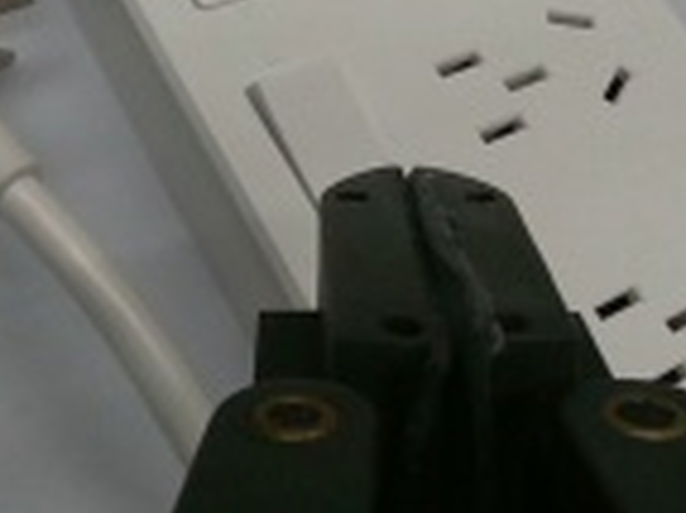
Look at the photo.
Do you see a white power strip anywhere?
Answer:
yes
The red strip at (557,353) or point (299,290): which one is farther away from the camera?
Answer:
I'd need a view that shows the red strip, and this one doesn't.
